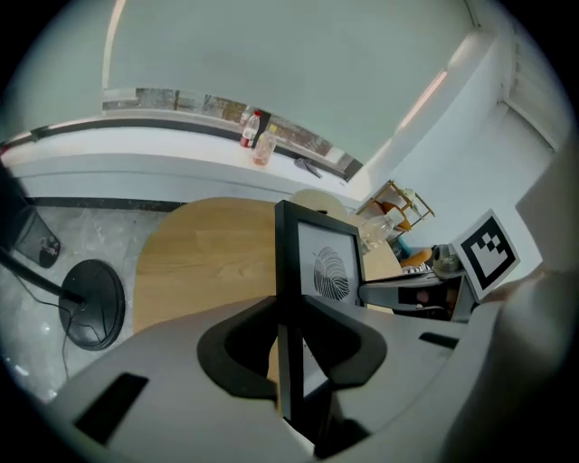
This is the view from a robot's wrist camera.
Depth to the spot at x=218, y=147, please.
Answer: 61.4cm
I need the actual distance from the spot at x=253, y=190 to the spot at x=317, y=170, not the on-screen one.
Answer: 65.4cm
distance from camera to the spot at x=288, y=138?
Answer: 98.6cm
